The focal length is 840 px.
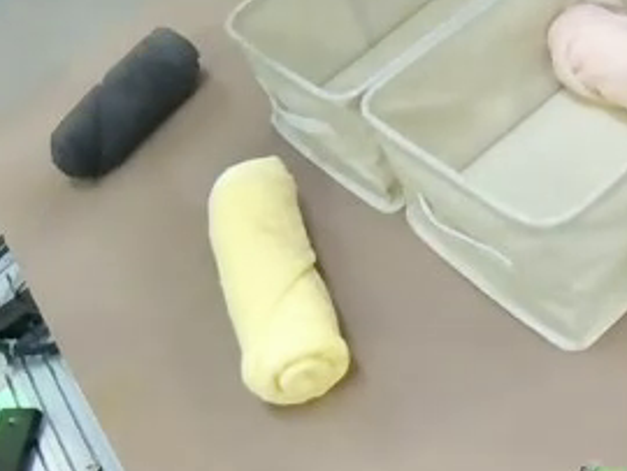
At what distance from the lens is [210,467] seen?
671mm

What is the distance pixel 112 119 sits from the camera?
0.93 m

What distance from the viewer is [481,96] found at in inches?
28.48

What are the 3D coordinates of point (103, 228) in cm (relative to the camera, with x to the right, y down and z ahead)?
(-23.0, -0.8, 90.6)

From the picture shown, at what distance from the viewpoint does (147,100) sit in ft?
3.12

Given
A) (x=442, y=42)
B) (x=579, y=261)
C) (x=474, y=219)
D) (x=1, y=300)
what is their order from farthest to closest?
(x=1, y=300) → (x=442, y=42) → (x=474, y=219) → (x=579, y=261)

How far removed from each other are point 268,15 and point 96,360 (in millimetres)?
382

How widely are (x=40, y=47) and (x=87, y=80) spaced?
2.15 m

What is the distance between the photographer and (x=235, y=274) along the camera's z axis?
27.40 inches

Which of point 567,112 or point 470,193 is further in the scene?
point 567,112

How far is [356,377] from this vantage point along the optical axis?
67.4 centimetres

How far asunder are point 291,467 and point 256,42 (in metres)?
0.43

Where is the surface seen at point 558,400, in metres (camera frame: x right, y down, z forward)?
(0.180, 0.121, 0.596)

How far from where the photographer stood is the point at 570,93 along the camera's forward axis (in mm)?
768

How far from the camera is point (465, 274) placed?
68.6cm

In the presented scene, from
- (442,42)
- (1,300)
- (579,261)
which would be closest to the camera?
(579,261)

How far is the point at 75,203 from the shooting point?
0.95m

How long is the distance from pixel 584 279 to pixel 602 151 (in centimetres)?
20.2

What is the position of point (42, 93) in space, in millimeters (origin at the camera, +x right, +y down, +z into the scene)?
(-382, -202, 1143)

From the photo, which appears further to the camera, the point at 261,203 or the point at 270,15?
the point at 270,15

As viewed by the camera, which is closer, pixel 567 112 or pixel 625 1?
pixel 625 1

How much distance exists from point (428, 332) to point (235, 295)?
16.0 cm

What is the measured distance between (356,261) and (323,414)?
150 millimetres
